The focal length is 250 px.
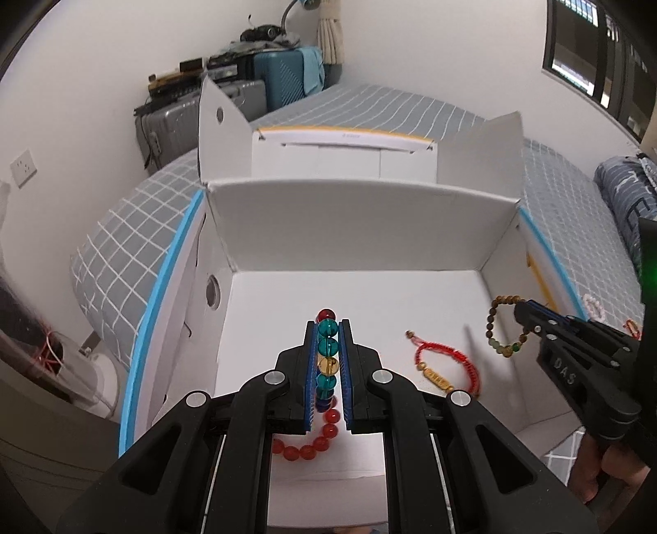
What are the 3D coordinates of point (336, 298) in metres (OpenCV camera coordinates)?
(0.010, 0.031, 0.269)

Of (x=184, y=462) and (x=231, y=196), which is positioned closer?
(x=184, y=462)

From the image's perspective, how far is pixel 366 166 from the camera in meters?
0.413

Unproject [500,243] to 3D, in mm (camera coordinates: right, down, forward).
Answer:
(215, -32, 258)

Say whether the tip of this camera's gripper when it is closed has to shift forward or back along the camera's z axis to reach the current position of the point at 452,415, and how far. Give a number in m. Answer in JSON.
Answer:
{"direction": "back", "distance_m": 0.073}

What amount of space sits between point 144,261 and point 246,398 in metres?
0.321

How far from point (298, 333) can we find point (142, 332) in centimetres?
15.4

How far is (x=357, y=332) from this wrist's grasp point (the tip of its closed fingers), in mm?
122

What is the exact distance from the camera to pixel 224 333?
9.29 inches

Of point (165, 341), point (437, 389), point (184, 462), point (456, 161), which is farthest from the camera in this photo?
point (456, 161)

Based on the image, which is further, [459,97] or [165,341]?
[459,97]

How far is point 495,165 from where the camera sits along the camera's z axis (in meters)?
0.254

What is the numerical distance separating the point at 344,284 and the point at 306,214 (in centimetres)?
9.4

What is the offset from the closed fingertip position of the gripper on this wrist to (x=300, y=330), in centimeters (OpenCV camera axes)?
(-2.6, 2.6, 11.4)

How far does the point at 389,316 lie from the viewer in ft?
0.845

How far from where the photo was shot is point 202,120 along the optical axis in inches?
7.32

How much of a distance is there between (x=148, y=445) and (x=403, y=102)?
1.164m

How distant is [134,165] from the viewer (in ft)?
2.110

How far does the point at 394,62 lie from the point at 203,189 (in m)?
1.206

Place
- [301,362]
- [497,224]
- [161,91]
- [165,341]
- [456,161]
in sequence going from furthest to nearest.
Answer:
[161,91]
[456,161]
[497,224]
[165,341]
[301,362]

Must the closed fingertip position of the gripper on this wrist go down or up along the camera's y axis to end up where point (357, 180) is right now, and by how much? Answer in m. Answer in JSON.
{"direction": "up", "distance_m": 0.111}

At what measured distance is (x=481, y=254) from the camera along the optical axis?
0.279 m

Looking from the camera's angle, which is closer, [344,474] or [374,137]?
[344,474]

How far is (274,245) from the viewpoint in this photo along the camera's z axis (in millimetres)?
257

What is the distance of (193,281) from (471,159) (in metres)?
0.390

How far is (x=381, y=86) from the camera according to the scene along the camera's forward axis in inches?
37.91

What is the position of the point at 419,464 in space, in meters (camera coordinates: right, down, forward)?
(0.022, 0.045, 0.043)
